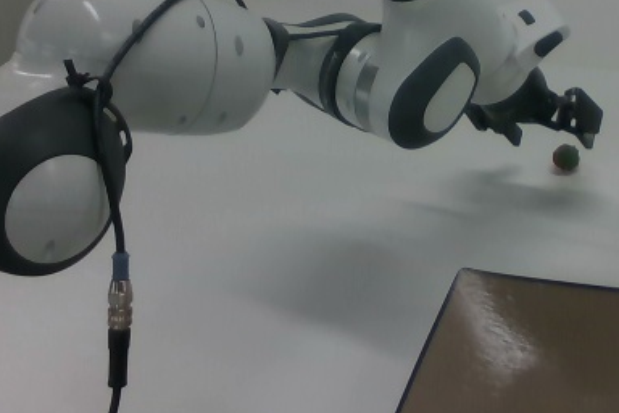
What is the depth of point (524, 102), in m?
1.01
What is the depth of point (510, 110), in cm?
101.8
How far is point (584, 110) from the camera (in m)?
1.04
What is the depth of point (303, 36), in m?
0.92
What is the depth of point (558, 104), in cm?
104.2
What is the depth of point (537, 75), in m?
1.02
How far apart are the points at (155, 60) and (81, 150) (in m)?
0.10
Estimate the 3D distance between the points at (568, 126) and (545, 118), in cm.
2.8
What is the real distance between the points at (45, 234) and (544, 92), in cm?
58.9
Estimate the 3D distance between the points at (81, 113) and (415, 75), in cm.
34.5
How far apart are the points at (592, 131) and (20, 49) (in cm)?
61.6
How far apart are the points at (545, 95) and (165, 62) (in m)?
0.48
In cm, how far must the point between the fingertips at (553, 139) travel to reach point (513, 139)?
4.7
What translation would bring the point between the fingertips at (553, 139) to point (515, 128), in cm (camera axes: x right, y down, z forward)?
-4.4, -1.3, 1.3
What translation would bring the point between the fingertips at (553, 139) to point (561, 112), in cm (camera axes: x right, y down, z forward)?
-0.1, -3.3, -6.3
